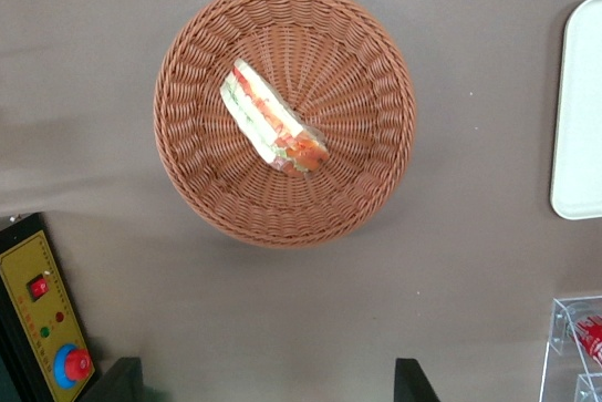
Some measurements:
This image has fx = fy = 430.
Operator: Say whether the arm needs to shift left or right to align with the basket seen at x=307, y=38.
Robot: Right
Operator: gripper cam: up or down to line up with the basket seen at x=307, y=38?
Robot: Up
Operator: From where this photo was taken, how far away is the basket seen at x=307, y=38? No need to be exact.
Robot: 19 inches
